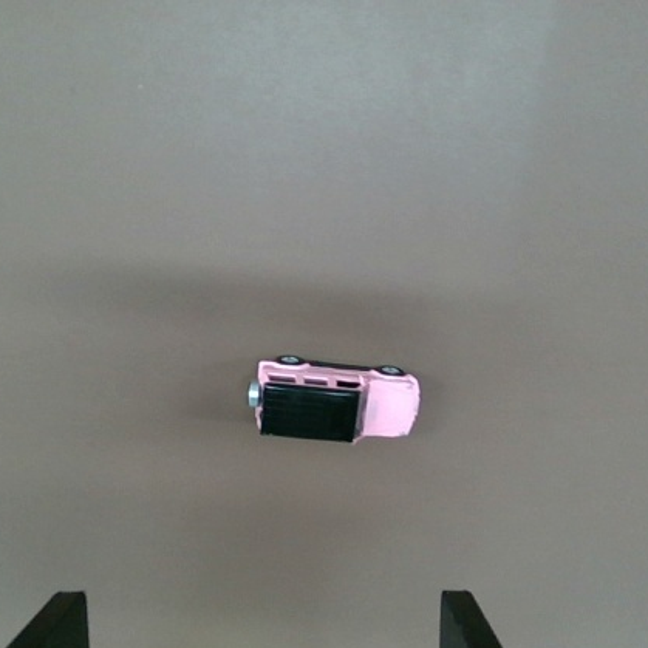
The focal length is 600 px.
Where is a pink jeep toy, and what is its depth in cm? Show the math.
Pixel: (300, 398)
Edge pixels: (249, 392), (417, 407)
Span in pixels = √((417 - 249)² + (407 - 392)²) = 169 px
Real span ≈ 12.9 cm
Depth = focal length × real span / span in pixels = 600 × 12.9 / 169 = 45.8 cm
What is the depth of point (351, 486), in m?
0.52
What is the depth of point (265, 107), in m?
0.41
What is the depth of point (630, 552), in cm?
53.8
